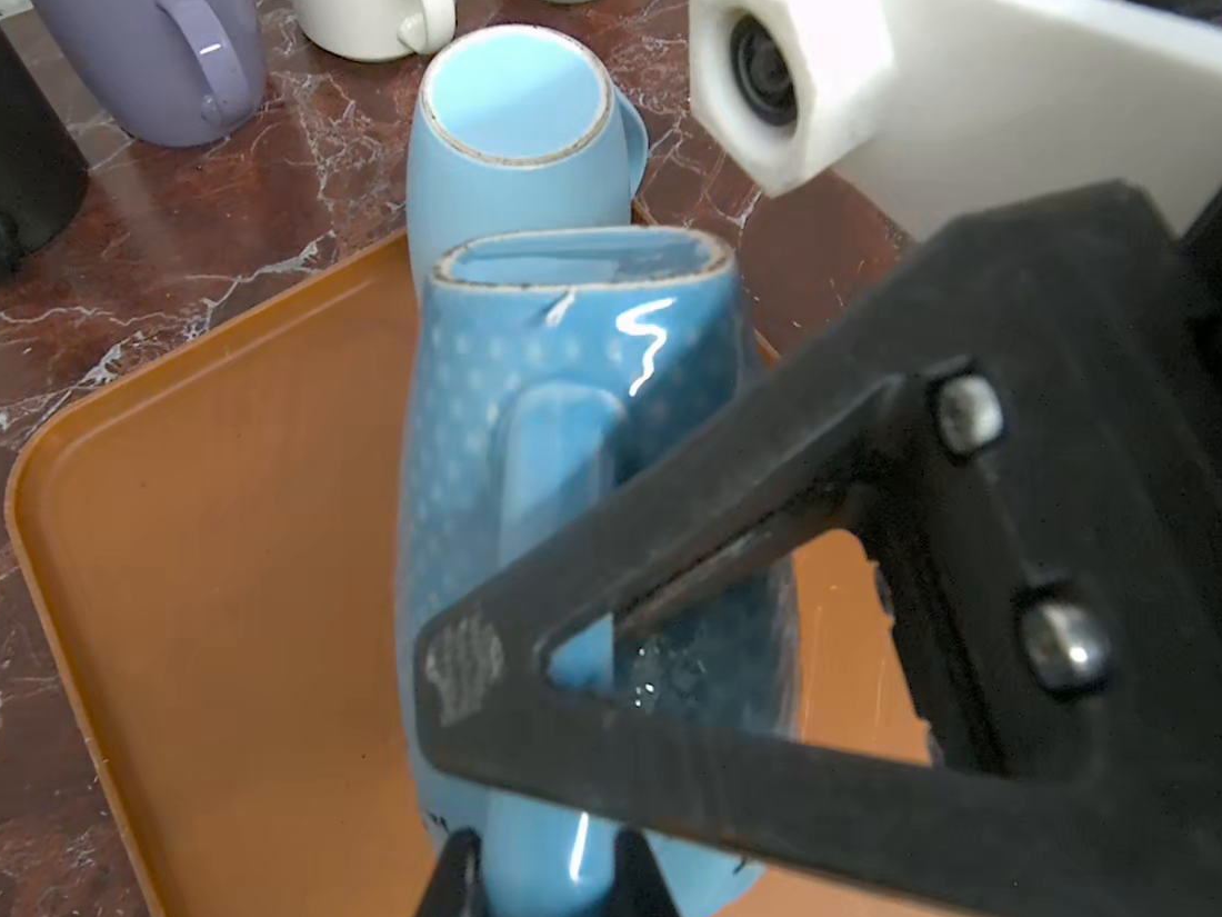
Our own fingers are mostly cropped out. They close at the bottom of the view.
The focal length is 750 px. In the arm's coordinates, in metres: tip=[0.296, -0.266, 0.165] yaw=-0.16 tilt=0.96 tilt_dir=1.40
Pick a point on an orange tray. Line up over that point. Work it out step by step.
Orange tray: pixel (204, 591)
Where the gripper would land: (546, 881)
Error right in the picture ≈ -0.117 m
Error up in the picture ≈ 0.084 m
Picture right, in the arm's axes = (cos(yaw), sin(yaw)) = (cos(-0.16), sin(-0.16)) = (0.987, -0.159)
Picture up, in the arm's axes = (-sin(yaw), cos(yaw)) = (0.159, 0.987)
Move = error right × picture right + error up × picture up = -0.117 × (0.987, -0.159) + 0.084 × (0.159, 0.987) = (-0.102, 0.102) m
Goal = tip + move = (0.296, -0.266) + (-0.102, 0.102) = (0.194, -0.164) m
Distance to move = √((-0.102)² + 0.102²) = 0.144 m
Lined up already (within 0.02 m)? 0.144 ≥ 0.02, so no
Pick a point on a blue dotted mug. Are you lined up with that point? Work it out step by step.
Blue dotted mug: pixel (577, 499)
Where the gripper would land: (546, 881)
Error right in the picture ≈ 0.002 m
Error up in the picture ≈ 0.036 m
Picture right, in the arm's axes = (cos(yaw), sin(yaw)) = (cos(-0.16), sin(-0.16)) = (0.987, -0.159)
Picture up, in the arm's axes = (-sin(yaw), cos(yaw)) = (0.159, 0.987)
Move = error right × picture right + error up × picture up = 0.002 × (0.987, -0.159) + 0.036 × (0.159, 0.987) = (0.008, 0.035) m
Goal = tip + move = (0.296, -0.266) + (0.008, 0.035) = (0.304, -0.231) m
Distance to move = √(0.008² + 0.035²) = 0.036 m
Lined up (within 0.02 m)? 0.036 ≥ 0.02, so no
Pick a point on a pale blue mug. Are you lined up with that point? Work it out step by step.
Pale blue mug: pixel (512, 118)
Where the gripper would land: (546, 881)
Error right in the picture ≈ -0.010 m
Error up in the picture ≈ 0.185 m
Picture right, in the arm's axes = (cos(yaw), sin(yaw)) = (cos(-0.16), sin(-0.16)) = (0.987, -0.159)
Picture up, in the arm's axes = (-sin(yaw), cos(yaw)) = (0.159, 0.987)
Move = error right × picture right + error up × picture up = -0.010 × (0.987, -0.159) + 0.185 × (0.159, 0.987) = (0.020, 0.184) m
Goal = tip + move = (0.296, -0.266) + (0.020, 0.184) = (0.316, -0.082) m
Distance to move = √(0.020² + 0.184²) = 0.185 m
Lined up (within 0.02 m)? 0.185 ≥ 0.02, so no
